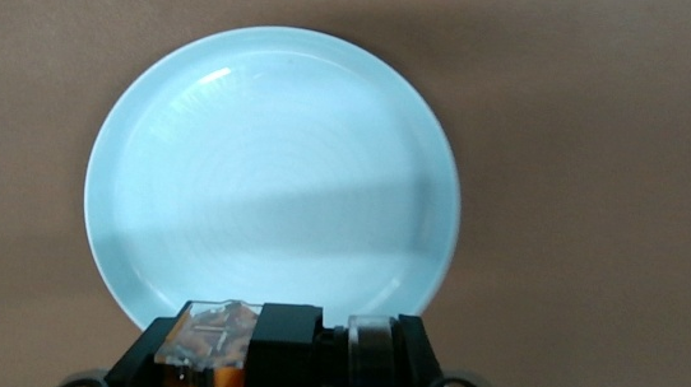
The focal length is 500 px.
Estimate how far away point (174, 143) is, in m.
0.245
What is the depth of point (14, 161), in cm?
25.0
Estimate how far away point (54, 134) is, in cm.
24.7
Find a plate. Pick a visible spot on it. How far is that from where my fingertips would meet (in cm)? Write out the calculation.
Where the fingertips would meet: pixel (285, 353), depth ≈ 16.4 cm
Plate: pixel (270, 167), depth ≈ 25.0 cm
Ahead = object depth - fingertip depth = 25.0 - 16.4 = 8.6 cm
Right of the fingertips ≈ -1.3 cm
Down from the fingertips ≈ -6.2 cm
Straight-line distance = √(ahead² + right² + down²) = √(8.6² + (-1.3)² + (-6.2)²) = 10.7 cm
